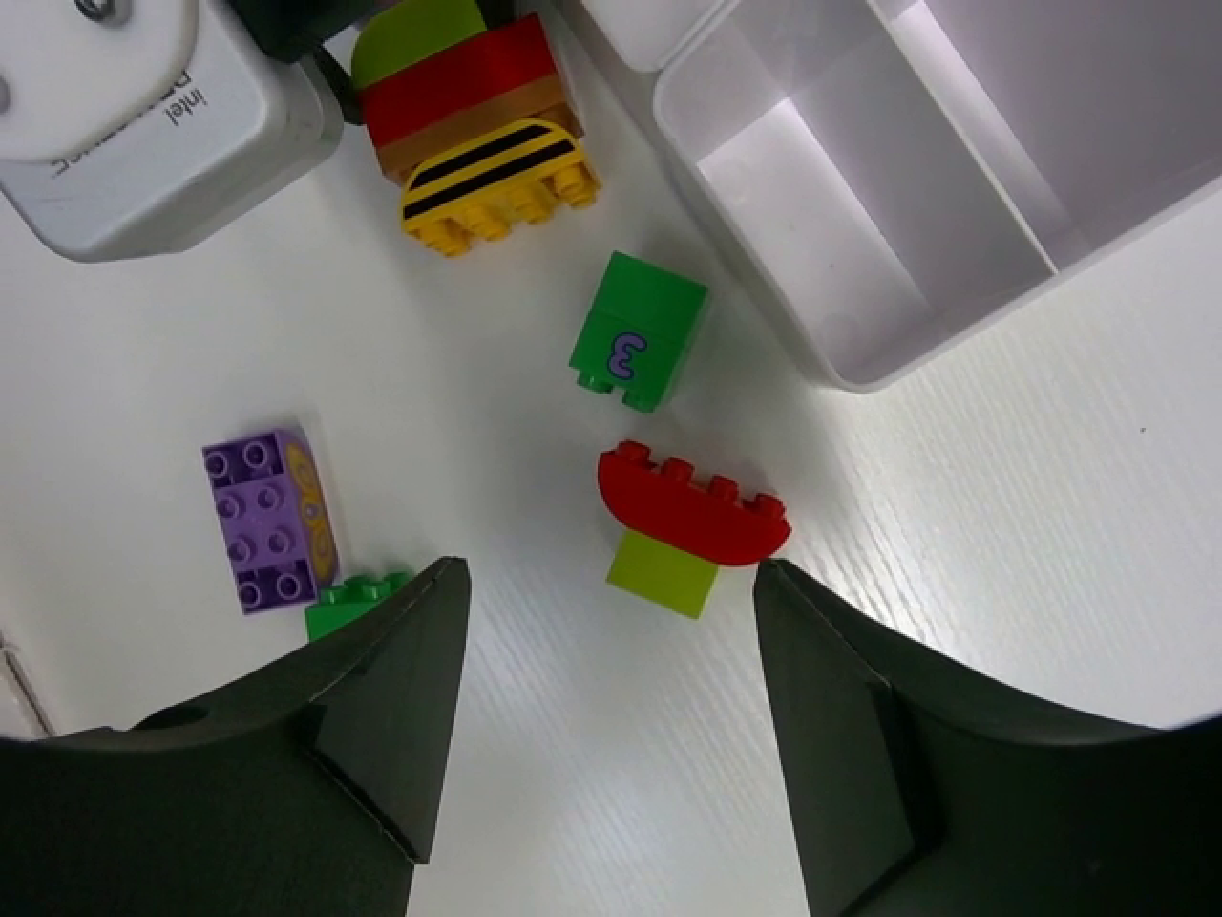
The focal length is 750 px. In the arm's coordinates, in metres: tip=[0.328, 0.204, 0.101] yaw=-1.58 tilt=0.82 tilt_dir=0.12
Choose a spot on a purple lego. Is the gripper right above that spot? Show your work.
Purple lego: pixel (260, 476)
Going straight down, the gripper lands at: (653, 524)
Gap right in the picture: about -0.142 m
Gap up in the picture: about 0.015 m
Picture right, in the arm's axes = (cos(yaw), sin(yaw)) = (cos(-1.58), sin(-1.58)) = (-0.009, -1.000)
Picture up, in the arm's axes = (-sin(yaw), cos(yaw)) = (1.000, -0.009)
Move = gap right * picture right + gap up * picture up = -0.142 * (-0.009, -1.000) + 0.015 * (1.000, -0.009) = (0.016, 0.142) m
Target = tip + move = (0.328, 0.204) + (0.016, 0.142) = (0.344, 0.346) m
Distance to move = sqrt(0.016^2 + 0.142^2) = 0.143 m
Lined up (within 0.02 m)? 0.143 >= 0.02, so no
